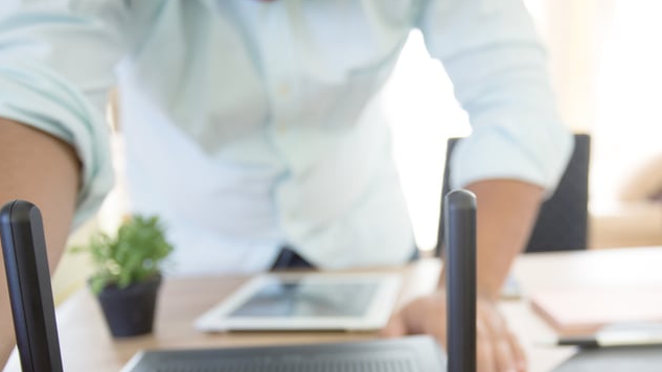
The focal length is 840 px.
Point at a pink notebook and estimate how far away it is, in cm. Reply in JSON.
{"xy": [631, 307], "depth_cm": 82.2}
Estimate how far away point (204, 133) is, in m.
0.900
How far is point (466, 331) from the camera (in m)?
0.477
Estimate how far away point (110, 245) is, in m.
0.746
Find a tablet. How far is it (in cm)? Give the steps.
Position in the image: (305, 303)
Endpoints: (195, 322), (397, 295)
Apparent span = sqrt((397 - 195)^2 + (322 - 295)^2) = 204 px
Actual span ≈ 20.5 cm
Depth = focal length * actual span / apparent span = 840 * 20.5 / 204 = 84.4 cm
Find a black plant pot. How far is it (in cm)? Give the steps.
Position in the image: (130, 307)
Endpoints: (107, 325), (161, 282)
Apparent span = sqrt((161 - 107)^2 + (325 - 282)^2) = 69 px
Actual span ≈ 6.3 cm
Depth = focal length * actual span / apparent span = 840 * 6.3 / 69 = 76.7 cm
